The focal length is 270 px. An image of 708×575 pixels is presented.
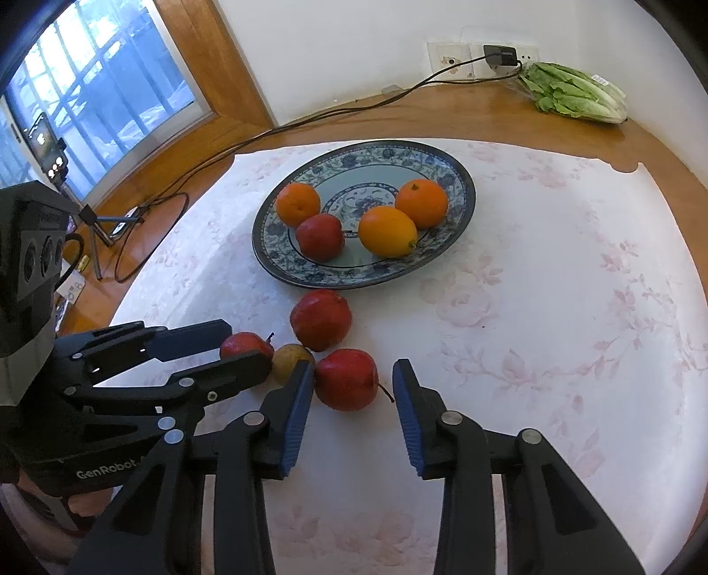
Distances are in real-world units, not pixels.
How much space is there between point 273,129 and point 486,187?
0.432 meters

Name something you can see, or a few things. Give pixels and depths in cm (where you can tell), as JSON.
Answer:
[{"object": "pale cloth", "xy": [553, 332], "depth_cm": 12.1}, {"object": "round wooden table", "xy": [443, 111], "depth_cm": 31.7}, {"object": "stem", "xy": [386, 392]}, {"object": "glossy blue-and-white patterned plate", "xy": [460, 177], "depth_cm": 18.3}, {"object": "lemon", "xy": [388, 231], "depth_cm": 15.2}, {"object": "small dull yellow pear", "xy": [290, 359]}]

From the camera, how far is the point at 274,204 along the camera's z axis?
0.752ft

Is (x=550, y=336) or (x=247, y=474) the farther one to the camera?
(x=550, y=336)

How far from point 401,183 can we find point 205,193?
307 mm

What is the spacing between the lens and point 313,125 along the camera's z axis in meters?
0.398

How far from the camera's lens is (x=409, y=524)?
92mm

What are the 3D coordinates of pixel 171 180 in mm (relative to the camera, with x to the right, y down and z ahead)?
(-411, -264, 467)

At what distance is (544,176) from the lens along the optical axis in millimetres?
186

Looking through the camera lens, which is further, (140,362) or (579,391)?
(140,362)

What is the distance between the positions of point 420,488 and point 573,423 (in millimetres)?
83

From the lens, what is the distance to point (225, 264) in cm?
22.6

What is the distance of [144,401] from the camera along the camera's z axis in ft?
0.251

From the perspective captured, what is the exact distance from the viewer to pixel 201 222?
28.8cm

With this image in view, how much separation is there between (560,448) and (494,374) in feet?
0.183

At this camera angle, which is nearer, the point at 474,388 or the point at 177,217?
the point at 474,388

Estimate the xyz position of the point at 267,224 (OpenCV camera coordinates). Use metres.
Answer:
(-0.075, -0.062, 0.217)

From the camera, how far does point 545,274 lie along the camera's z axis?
0.140 metres
